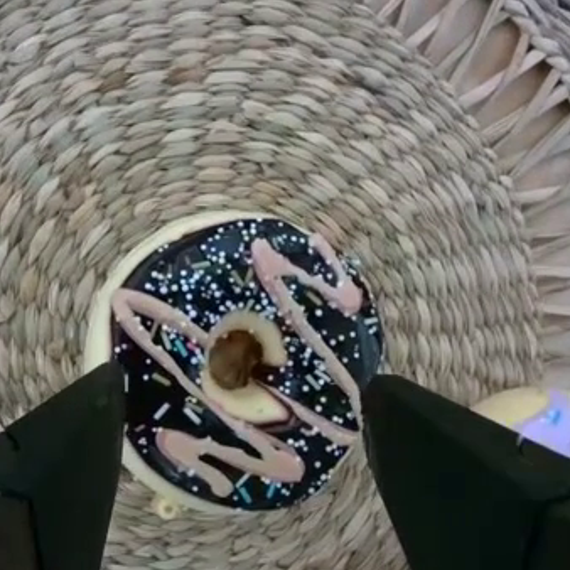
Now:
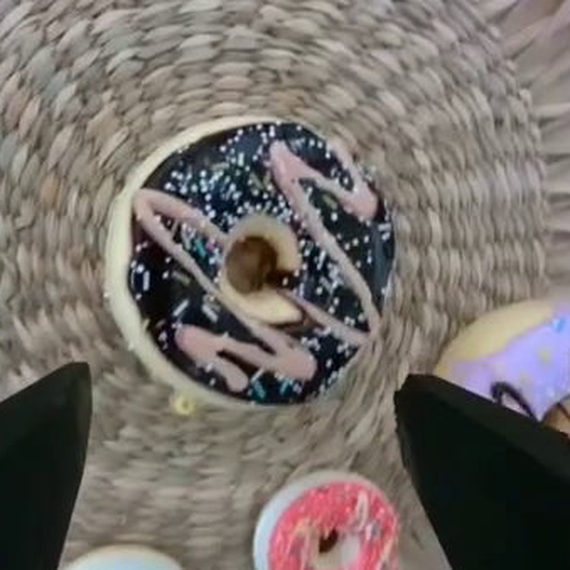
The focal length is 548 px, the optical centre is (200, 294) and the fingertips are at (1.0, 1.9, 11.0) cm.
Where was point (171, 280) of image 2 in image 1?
[151, 382]
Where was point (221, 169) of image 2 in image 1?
[202, 268]
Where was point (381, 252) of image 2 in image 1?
[369, 346]
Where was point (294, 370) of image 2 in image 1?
[281, 473]
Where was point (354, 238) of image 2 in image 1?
[340, 334]
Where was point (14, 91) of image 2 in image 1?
out of view
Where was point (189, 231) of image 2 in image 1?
[169, 332]
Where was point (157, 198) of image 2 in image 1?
[137, 298]
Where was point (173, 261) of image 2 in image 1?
[153, 362]
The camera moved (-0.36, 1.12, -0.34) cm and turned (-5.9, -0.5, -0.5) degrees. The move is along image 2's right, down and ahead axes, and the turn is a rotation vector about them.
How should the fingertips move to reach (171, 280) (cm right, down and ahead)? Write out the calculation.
In image 1: (151, 382)
Lens distortion: small
Corrected for the turn = (151, 382) rotated by (5.9, 0.5, 0.5) degrees = (156, 324)
Shift in y = 324 − 280 = 44 px
Pixels from centre = 324 − 294 = 30 px
Depth = (focal length × move down − pixels from centre × move ahead) ÷ shift = (548 × 1.12 − 30 × (-0.34)) ÷ 44 = (613.76 − (-10.2)) ÷ 44 = 623.96 ÷ 44 = 14.2 cm
Right of the camera = (x − centre x) × depth ÷ focal length = (171 − 200) × 14.2 ÷ 548 = -0.8 cm
Down from the camera = (y − centre y) × depth ÷ focal length = (280 − 294) × 14.2 ÷ 548 = -0.4 cm
Offset = (right, down, depth) − fingertips = (-0.8, -0.4, 14.2) − (1.0, 1.9, 11.0) = (-1.8, -2.3, 3.2) cm
Between the fingers? no
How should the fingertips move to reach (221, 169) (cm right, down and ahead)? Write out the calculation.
In image 1: (202, 268)
Lens distortion: small
Corrected for the turn = (202, 268) rotated by (5.9, 0.5, 0.5) degrees = (207, 211)
Shift in y = 211 − 169 = 42 px
Pixels from centre = 211 − 294 = -83 px
Depth = (focal length × move down − pixels from centre × move ahead) ÷ shift = (548 × 1.12 − (-83) × (-0.34)) ÷ 42 = (613.76 − 28.22) ÷ 42 = 585.54 ÷ 42 = 13.9 cm
Right of the camera = (x − centre x) × depth ÷ focal length = (221 − 200) × 13.9 ÷ 548 = 0.5 cm
Down from the camera = (y − centre y) × depth ÷ focal length = (169 − 294) × 13.9 ÷ 548 = -3.2 cm
Offset = (right, down, depth) − fingertips = (0.5, -3.2, 13.9) − (1.0, 1.9, 11.0) = (-0.5, -5.1, 2.9) cm
Between the fingers? no
